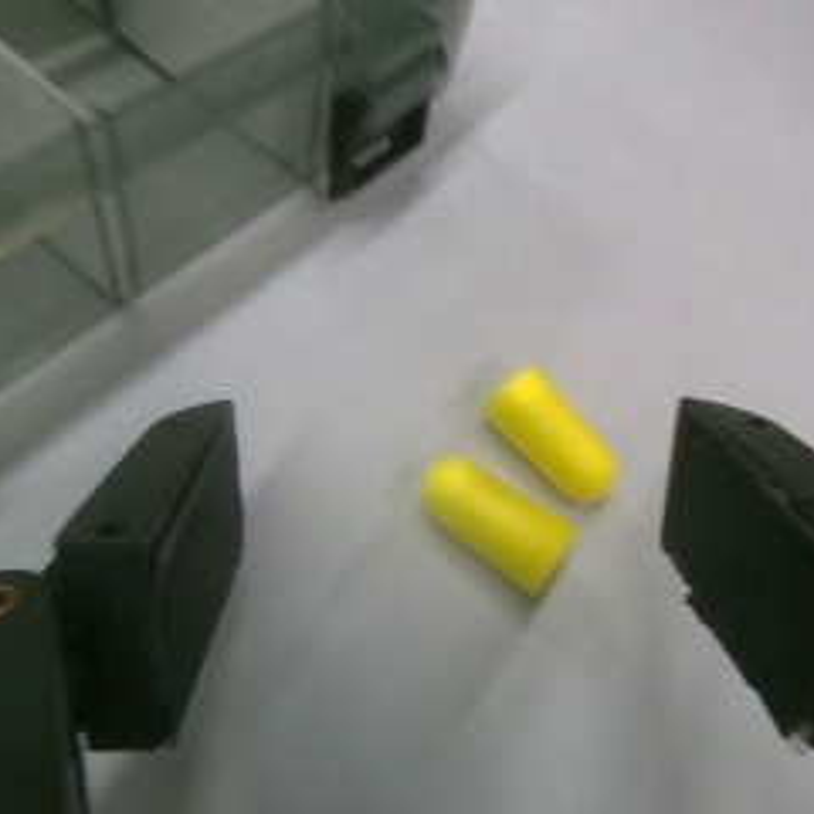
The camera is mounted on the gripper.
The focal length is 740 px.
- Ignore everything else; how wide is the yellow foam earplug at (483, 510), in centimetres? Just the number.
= 1.1
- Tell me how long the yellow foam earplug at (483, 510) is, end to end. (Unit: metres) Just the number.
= 0.024
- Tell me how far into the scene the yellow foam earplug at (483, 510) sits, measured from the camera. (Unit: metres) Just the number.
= 0.113
